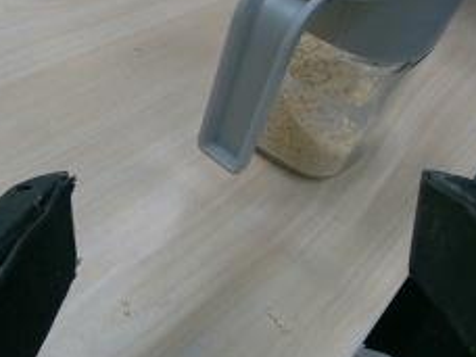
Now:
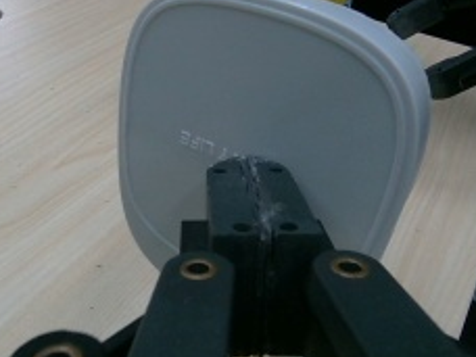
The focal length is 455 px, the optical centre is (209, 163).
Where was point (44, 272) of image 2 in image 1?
[82, 42]
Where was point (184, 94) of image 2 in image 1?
out of view
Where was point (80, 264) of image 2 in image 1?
[119, 43]
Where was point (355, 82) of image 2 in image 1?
out of view
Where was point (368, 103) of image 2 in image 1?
out of view
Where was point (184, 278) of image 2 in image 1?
on the gripper
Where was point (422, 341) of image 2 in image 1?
on the gripper
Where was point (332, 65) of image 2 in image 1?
out of view
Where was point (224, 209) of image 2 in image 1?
out of view
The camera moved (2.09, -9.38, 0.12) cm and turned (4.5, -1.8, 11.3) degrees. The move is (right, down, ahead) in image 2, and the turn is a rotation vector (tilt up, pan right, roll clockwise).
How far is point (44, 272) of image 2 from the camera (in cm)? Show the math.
Same point in image 1: (82, 42)
Lens distortion: small
Corrected for the turn = (82, 42) rotated by (-4.5, 1.8, -11.3) degrees = (82, 105)
Parallax in y = 105 - 272 = -167 px
Pixels from centre = 105 - 163 = -58 px
Depth = (focal length · move down - pixels from centre · move ahead) / parallax = (455 · (-9.38) - (-58) · 0.12) / (-167) = (-4267.9 - (-6.96)) / (-167) = -4260.94 / (-167) = 25.5 cm
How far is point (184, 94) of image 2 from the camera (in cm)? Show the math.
Same point in image 1: out of view, so can't triangulate
Depth by eye ≈ 13.1 cm
